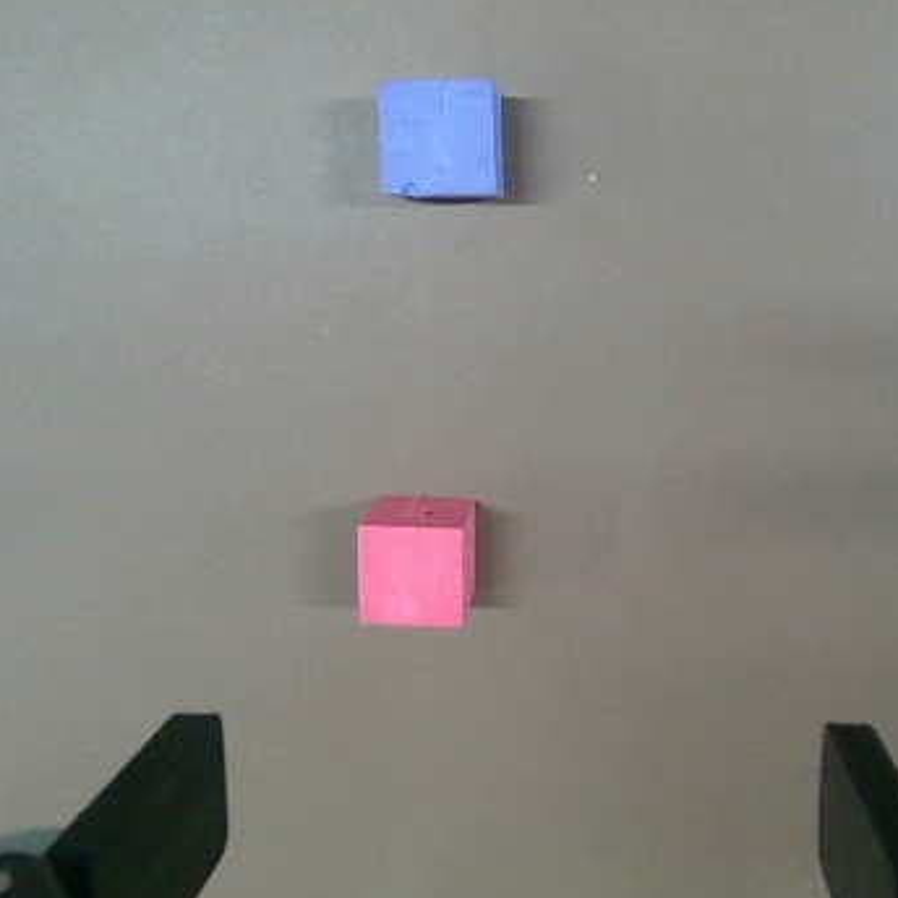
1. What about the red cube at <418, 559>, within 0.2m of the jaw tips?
Nope.
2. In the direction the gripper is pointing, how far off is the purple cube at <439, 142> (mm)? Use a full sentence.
Looking down the gripper's axis, the fingertips are behind the purple cube at <439, 142> by 386mm.
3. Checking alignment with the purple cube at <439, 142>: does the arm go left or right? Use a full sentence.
To grasp the purple cube at <439, 142>, the jaws have to slide left.
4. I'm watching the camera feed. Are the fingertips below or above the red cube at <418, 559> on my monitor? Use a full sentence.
The fingertips appear below the red cube at <418, 559> in the photo.
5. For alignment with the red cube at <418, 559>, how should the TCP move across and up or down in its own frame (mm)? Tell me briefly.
Go 86mm to the left and 65mm down.
